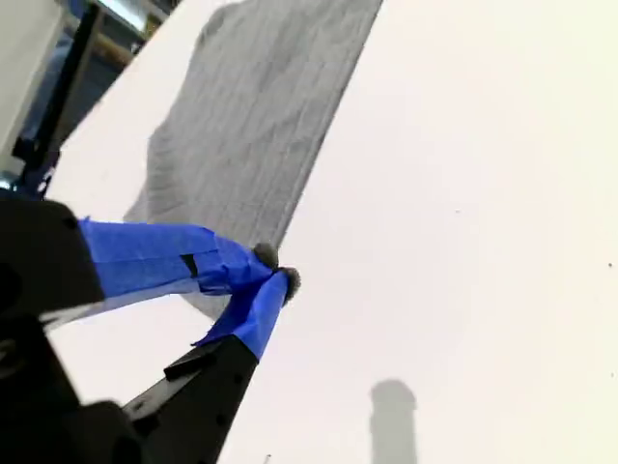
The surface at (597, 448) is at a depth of 14 centimeters.
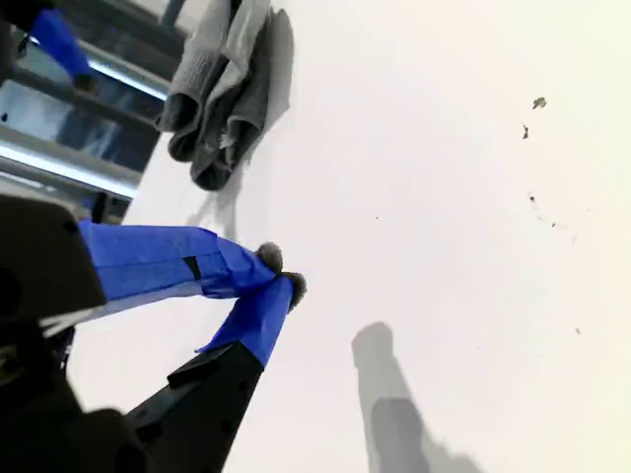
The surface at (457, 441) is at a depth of 11 centimeters.
